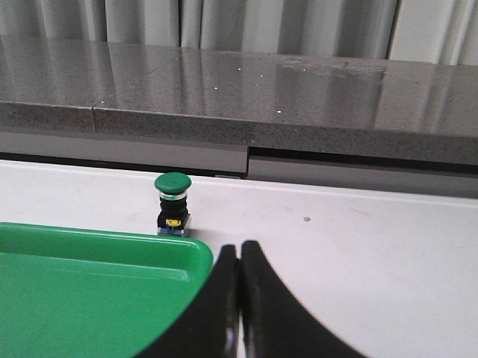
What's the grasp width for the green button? The estimated width of the green button is 37 mm.
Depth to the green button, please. The distance from the camera to the green button is 381 mm.
